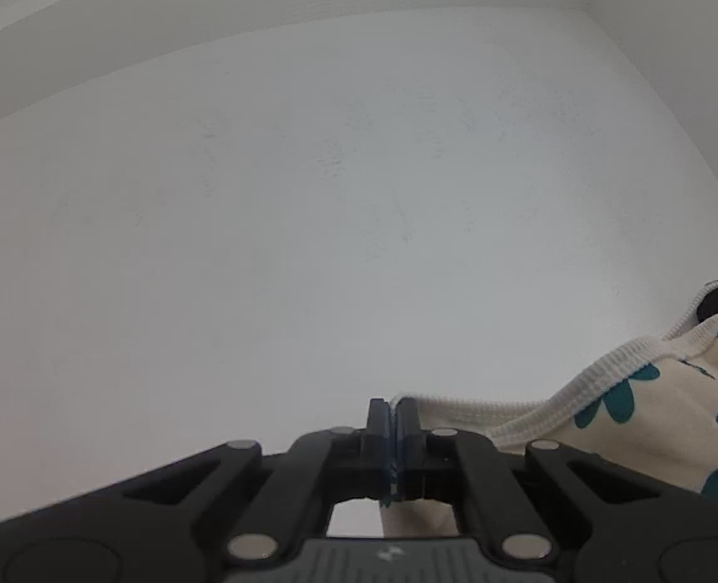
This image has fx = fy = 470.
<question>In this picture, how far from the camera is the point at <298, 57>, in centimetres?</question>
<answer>around 122.0 cm</answer>
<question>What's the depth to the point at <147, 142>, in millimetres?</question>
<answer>around 1090 mm</answer>
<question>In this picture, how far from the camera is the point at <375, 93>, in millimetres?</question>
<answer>around 1157 mm</answer>
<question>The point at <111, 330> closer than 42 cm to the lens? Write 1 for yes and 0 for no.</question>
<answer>0</answer>
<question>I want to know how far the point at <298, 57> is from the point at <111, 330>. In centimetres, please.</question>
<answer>around 89.0 cm</answer>
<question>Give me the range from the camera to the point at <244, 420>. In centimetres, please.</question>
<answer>around 82.2 cm</answer>
